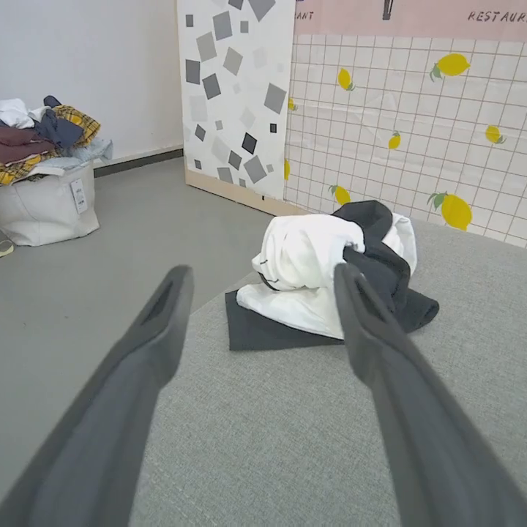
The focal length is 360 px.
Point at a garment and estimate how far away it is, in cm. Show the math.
Position in the image: (14, 143)
Opposite edges: (6, 164), (11, 128)
Size in the image = √((11 - 6)² + (164 - 128)²) = 36 px
Actual size ≈ 10.5 cm
Depth = focal length · actual size / size in the image = 360 · 10.5 / 36 = 105.0 cm
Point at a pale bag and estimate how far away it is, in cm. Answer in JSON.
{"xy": [40, 209], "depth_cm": 117.7}
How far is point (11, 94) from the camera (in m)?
1.427
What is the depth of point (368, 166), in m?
1.120
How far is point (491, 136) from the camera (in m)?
0.884
